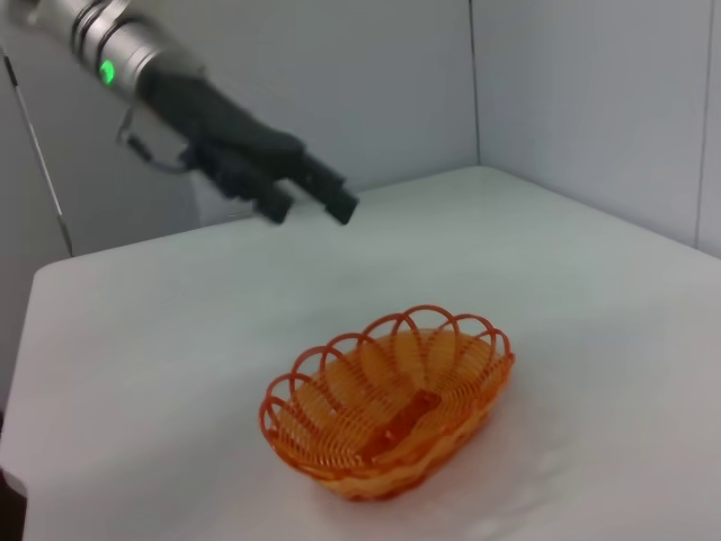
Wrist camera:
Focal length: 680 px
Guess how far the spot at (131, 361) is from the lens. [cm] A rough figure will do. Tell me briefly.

Estimated at 56 centimeters.

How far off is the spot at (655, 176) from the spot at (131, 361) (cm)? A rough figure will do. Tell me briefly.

Looks like 50 centimeters.

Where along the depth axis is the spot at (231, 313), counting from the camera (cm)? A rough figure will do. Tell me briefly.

About 62 centimeters.

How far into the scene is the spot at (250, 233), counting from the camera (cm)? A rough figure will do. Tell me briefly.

Roughly 81 centimeters.

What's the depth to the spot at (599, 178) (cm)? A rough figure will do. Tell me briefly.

Roughly 73 centimeters.

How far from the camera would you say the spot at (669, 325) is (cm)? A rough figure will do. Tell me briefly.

50 centimeters from the camera.

